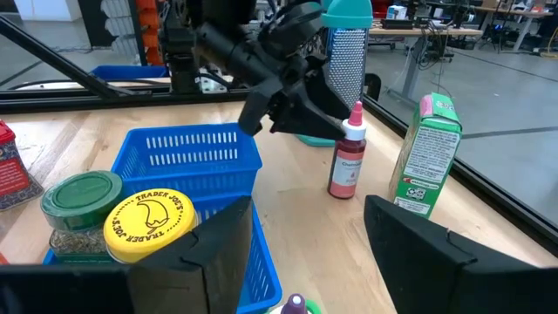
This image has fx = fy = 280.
Find the depth of the spot at pixel (384, 43). (Unit: feet)
Answer: 15.5
Find the depth of the bottle at (350, 161). (Unit: feet)
Answer: 1.0
Find the depth of the spot at pixel (51, 212). (Unit: feet)
Answer: 0.5
Find the depth of the spot at pixel (539, 138). (Unit: feet)
Answer: 7.6
Find the depth of the spot at pixel (410, 93). (Unit: feet)
Answer: 9.8
